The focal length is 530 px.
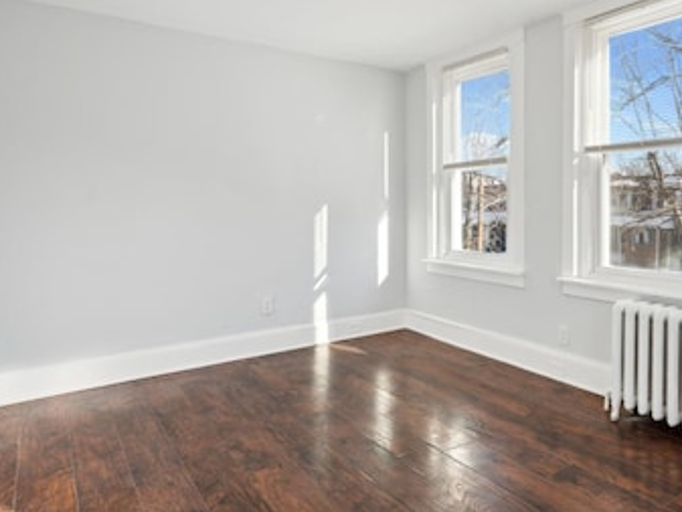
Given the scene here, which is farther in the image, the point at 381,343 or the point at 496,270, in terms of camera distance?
the point at 381,343

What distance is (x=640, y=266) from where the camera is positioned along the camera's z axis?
296cm

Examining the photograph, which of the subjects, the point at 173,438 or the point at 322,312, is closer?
the point at 173,438

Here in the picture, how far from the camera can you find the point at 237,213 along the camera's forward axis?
4352mm

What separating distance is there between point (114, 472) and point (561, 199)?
283 centimetres

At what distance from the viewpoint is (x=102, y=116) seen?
3.91 metres

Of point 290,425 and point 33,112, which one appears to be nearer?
point 290,425

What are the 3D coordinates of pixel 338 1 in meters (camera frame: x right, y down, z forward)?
(0.00, -1.60, 3.28)

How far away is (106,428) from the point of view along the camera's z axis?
10.8 ft

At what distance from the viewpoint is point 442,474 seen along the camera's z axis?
2.41 metres

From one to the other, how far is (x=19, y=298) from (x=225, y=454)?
182 cm

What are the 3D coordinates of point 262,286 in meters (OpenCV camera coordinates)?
(-0.56, 0.22, 4.47)

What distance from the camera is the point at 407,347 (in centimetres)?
445

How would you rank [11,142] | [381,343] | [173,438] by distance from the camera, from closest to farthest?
1. [173,438]
2. [11,142]
3. [381,343]

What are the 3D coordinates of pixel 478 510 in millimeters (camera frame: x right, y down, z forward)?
(554, 989, 2108)

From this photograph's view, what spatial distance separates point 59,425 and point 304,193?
2.21 metres

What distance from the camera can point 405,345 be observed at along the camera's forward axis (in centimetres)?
451

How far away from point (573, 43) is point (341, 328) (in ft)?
9.80

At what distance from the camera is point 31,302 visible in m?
3.83

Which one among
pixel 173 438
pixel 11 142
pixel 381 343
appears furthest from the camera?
pixel 381 343

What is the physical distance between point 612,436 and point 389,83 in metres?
3.54

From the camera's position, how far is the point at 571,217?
128 inches

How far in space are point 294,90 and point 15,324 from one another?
7.99 feet
